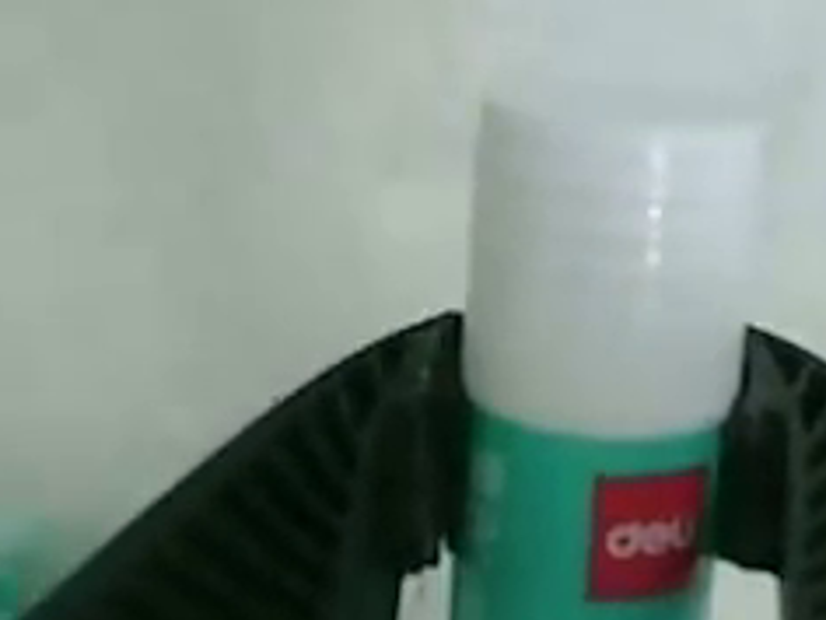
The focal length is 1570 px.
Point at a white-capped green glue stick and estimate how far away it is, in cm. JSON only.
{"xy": [617, 204], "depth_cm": 12.3}
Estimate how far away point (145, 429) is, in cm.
21.1
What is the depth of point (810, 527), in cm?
10.8
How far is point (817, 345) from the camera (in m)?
0.199
